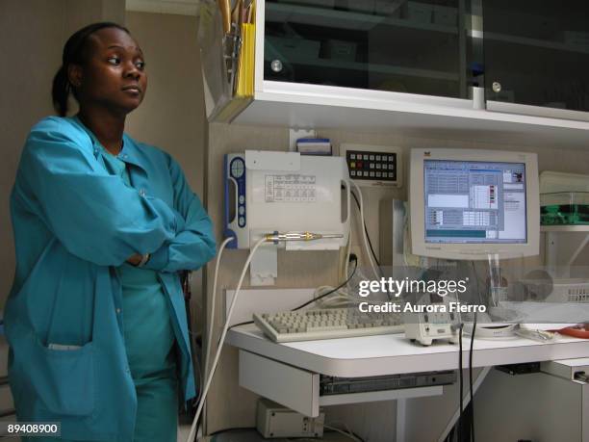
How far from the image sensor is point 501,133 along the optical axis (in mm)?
1760

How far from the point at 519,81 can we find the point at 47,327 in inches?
57.2

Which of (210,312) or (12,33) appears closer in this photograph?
(210,312)

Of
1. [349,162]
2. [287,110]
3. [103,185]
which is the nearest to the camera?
[103,185]

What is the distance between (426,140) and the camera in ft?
6.12

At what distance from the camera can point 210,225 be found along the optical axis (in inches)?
57.0

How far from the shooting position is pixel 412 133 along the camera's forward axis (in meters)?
1.79

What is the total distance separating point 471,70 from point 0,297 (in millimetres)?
1897

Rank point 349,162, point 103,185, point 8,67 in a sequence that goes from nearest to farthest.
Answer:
point 103,185
point 349,162
point 8,67

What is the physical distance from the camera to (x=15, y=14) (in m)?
2.21

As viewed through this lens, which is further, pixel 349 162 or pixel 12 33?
pixel 12 33

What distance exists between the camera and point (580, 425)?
1.24 metres

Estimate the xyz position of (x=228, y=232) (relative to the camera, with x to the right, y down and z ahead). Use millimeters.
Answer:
(-195, 34, 1594)

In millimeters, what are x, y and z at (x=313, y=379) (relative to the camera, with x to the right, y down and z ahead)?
(40, 340, 1151)

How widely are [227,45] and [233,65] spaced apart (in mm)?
57

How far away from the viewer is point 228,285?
1.64 m

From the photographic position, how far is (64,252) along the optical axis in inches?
47.5

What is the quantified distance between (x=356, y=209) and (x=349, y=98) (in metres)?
0.46

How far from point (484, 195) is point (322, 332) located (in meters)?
0.75

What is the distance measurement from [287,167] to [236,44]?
0.42 metres

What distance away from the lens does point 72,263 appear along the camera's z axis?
1.20 meters

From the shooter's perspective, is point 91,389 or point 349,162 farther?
point 349,162

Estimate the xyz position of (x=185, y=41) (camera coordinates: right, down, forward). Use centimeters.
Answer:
(-65, -107, 322)
